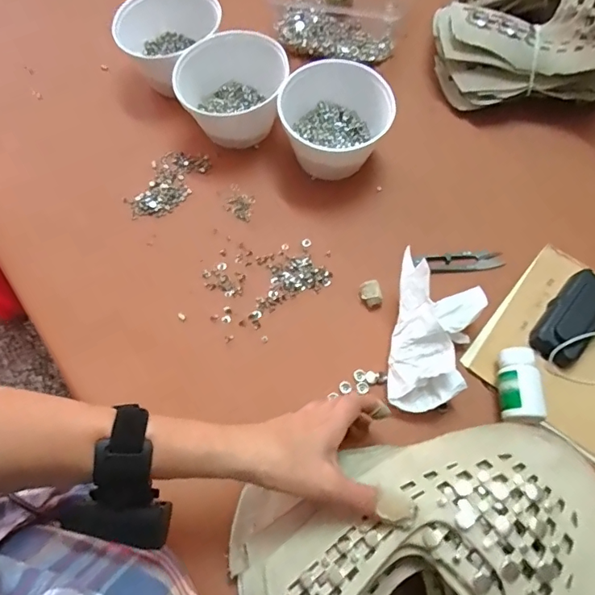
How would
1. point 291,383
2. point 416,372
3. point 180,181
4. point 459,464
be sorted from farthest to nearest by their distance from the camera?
point 180,181 → point 291,383 → point 416,372 → point 459,464

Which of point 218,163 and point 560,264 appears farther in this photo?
point 218,163

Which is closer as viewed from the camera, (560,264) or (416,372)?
(416,372)

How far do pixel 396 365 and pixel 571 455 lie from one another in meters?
0.165

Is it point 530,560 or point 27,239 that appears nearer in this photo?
point 530,560

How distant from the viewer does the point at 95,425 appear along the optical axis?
0.319m

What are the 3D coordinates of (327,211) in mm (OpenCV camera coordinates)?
(36, -102, 582)

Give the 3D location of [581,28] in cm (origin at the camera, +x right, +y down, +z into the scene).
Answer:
(32.6, -30.8, 56.2)

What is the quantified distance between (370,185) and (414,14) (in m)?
0.282

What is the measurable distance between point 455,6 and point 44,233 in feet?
2.081

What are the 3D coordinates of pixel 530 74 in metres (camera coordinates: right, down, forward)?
(0.280, -0.267, 0.588)

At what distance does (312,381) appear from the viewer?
0.545 m

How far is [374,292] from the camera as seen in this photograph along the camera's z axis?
1.705 feet

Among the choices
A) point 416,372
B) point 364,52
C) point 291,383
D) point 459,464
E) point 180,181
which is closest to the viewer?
point 459,464

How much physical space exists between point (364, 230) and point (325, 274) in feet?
0.249

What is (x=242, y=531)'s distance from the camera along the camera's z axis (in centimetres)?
42.8

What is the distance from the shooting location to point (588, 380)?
1.644 feet

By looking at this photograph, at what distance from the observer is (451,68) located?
616 mm

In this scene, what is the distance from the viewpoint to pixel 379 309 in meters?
0.546

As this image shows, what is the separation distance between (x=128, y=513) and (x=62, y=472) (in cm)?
5.4

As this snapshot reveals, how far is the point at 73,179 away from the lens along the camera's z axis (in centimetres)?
67.2

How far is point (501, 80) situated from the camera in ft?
1.969

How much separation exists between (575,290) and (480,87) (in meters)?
0.274
